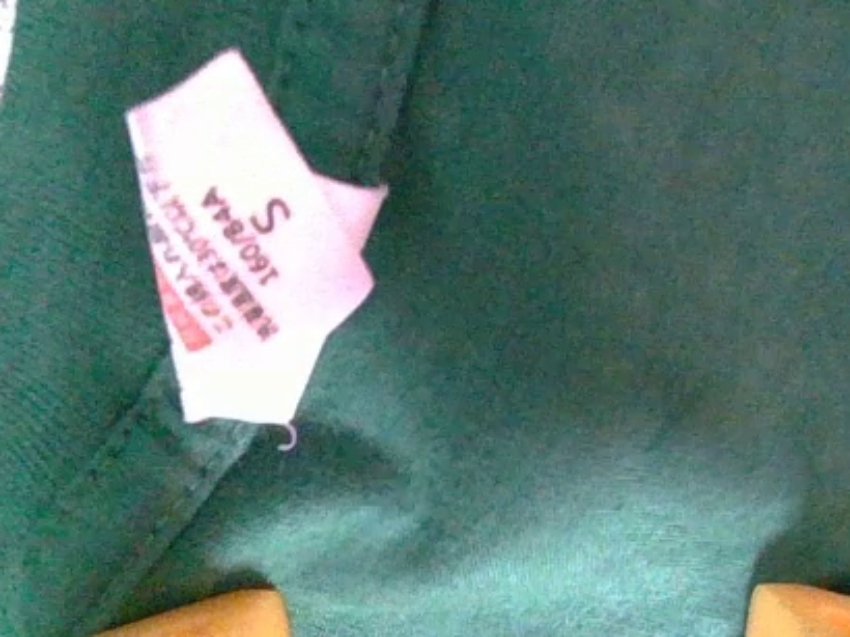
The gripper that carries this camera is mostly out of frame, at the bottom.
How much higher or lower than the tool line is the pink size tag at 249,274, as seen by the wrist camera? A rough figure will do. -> 5 centimetres up
